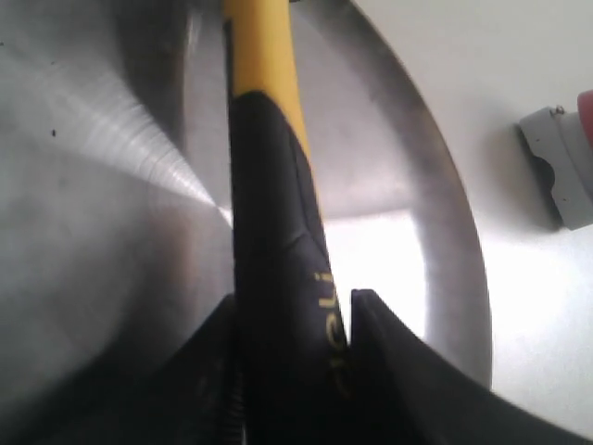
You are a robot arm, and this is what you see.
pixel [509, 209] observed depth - 28cm
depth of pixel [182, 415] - 6cm
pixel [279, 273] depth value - 10cm
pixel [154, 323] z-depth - 13cm
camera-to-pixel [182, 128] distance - 15cm
